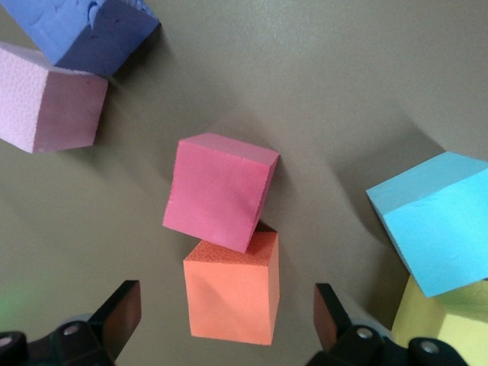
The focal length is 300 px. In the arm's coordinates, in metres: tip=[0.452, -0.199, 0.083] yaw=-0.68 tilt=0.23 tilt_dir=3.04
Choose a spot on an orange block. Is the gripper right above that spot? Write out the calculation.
Orange block: pixel (232, 287)
Going straight down, the gripper lands at: (240, 270)
Gap right in the picture ≈ -0.005 m
Gap up in the picture ≈ -0.013 m
Picture right, in the arm's axes = (cos(yaw), sin(yaw)) = (cos(-0.68), sin(-0.68)) = (0.778, -0.629)
Picture up, in the arm's axes = (-sin(yaw), cos(yaw)) = (0.629, 0.778)
Move = gap right · picture right + gap up · picture up = -0.005 · (0.778, -0.629) + (-0.013) · (0.629, 0.778) = (-0.012, -0.007) m
Goal = tip + move = (0.452, -0.199) + (-0.012, -0.007) = (0.440, -0.206) m
Length of the move = √((-0.012)² + (-0.007)²) = 0.014 m
Lined up (within 0.02 m)? 0.014 < 0.02, so yes
